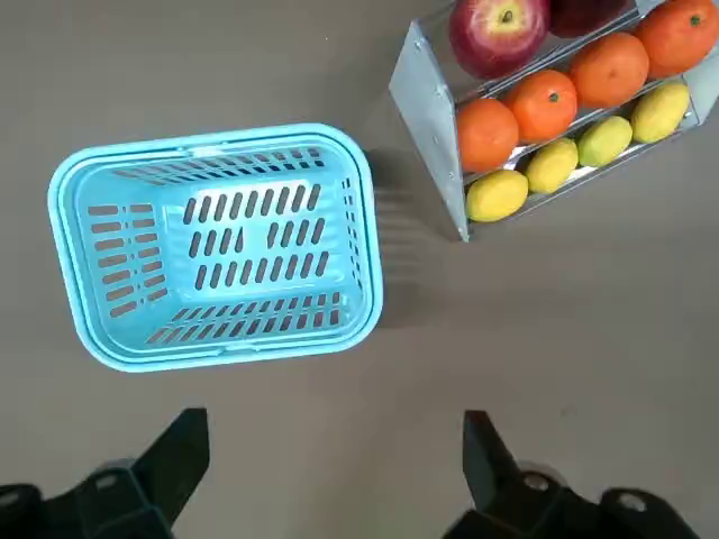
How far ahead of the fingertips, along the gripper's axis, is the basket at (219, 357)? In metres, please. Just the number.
0.290
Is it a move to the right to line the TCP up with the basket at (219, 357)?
no
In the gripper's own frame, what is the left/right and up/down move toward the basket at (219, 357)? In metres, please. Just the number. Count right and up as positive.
[-0.145, -0.073]
